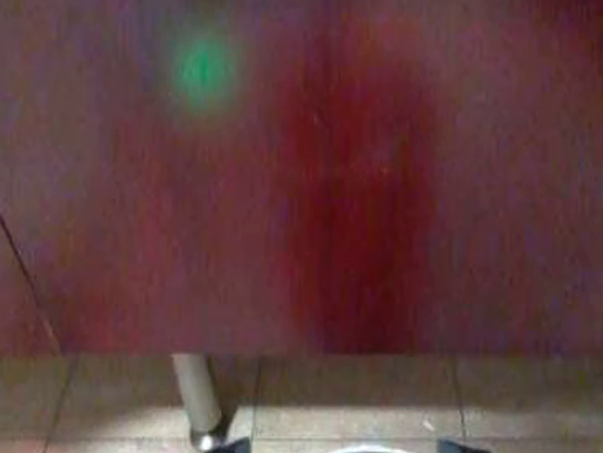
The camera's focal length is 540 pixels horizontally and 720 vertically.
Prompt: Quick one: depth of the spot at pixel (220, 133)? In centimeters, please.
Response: 45.5 centimeters

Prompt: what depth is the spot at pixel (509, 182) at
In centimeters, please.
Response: 46.6 centimeters

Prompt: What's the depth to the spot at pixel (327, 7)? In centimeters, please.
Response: 39.9 centimeters

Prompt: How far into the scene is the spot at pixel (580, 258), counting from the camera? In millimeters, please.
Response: 503 millimeters

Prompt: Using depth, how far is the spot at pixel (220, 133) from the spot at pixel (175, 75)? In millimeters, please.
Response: 49 millimeters

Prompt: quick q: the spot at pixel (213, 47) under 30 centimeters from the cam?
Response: No

